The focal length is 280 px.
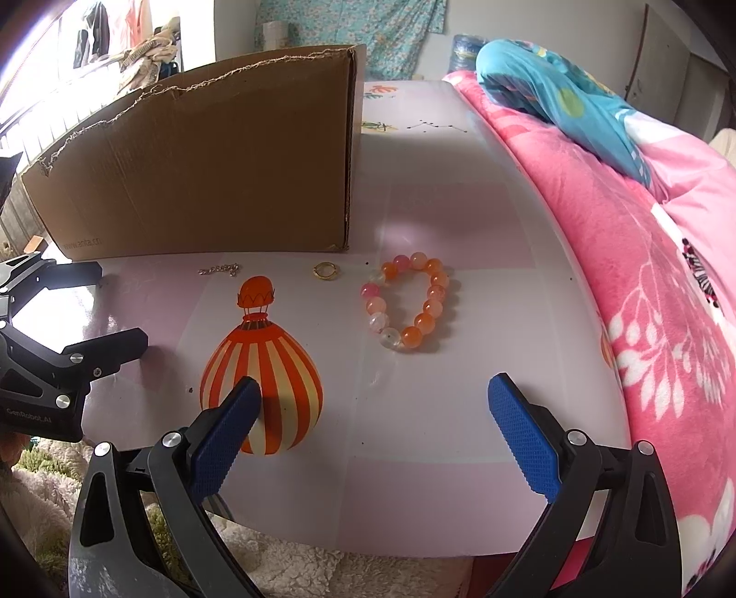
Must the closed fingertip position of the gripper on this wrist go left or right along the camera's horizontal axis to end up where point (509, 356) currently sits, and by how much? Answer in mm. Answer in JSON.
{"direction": "right", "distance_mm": 62}

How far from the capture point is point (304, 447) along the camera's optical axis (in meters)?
0.100

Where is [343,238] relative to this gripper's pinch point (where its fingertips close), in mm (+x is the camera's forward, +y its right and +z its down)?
(23, -19, -72)

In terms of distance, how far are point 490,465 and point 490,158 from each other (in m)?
0.245

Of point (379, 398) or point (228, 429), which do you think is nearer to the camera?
point (228, 429)

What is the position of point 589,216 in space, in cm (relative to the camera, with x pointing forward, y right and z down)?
(18.1, 17.8, -7.3)

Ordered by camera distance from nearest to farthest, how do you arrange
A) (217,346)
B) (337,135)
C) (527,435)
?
(527,435), (337,135), (217,346)

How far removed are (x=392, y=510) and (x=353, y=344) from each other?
0.075m

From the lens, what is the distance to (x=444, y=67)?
4.465 feet

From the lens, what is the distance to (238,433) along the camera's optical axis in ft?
0.275

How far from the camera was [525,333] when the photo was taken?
0.130 m

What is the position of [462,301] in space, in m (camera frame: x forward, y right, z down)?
(0.143, 0.045, -0.001)

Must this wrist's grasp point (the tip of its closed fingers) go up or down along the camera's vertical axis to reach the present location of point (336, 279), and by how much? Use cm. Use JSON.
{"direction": "up", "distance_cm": 4.9}

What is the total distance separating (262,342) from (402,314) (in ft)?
0.224

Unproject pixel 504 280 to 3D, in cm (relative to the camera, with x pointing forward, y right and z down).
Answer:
(14.9, 7.3, -1.3)

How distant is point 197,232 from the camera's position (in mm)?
145

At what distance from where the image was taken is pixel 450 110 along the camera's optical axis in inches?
12.81

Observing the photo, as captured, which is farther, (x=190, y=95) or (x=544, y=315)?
(x=544, y=315)

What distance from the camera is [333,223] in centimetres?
14.3

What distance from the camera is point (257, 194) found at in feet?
0.417

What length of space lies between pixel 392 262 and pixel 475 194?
0.098 m

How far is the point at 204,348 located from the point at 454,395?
125 mm

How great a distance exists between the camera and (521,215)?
178 millimetres

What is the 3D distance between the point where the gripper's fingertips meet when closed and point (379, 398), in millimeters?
15

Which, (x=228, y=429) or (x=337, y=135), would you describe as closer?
(x=228, y=429)

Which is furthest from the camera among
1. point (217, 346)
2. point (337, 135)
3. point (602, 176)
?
point (602, 176)

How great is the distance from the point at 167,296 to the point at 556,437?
209mm
